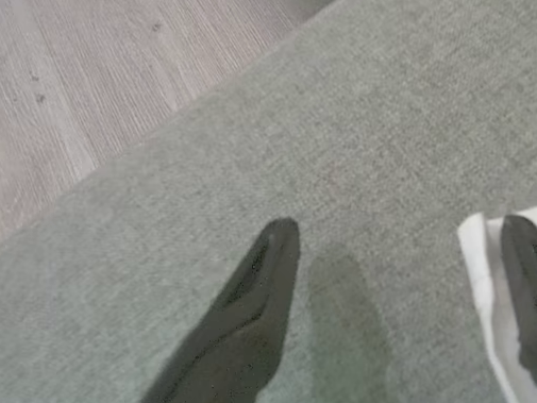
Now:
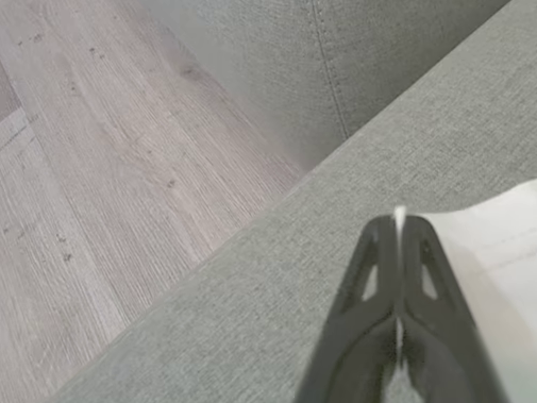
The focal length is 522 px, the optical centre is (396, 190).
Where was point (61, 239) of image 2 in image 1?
[34, 77]
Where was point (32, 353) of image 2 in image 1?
[3, 198]
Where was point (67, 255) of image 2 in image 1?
[40, 96]
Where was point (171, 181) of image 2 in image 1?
[157, 24]
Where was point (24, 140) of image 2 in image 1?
out of view
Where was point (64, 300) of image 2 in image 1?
[36, 145]
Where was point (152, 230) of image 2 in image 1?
[134, 78]
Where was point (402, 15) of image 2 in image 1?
out of view
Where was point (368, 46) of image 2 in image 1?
out of view
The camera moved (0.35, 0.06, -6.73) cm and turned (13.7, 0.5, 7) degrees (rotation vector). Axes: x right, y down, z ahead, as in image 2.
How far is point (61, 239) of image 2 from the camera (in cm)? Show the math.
Same point in image 1: (34, 77)
Lens distortion: too large to triangulate
Depth by eye ≈ 67.8 cm
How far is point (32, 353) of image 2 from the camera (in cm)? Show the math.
Same point in image 1: (3, 198)
Lens distortion: too large to triangulate
Depth by eye ≈ 60.6 cm
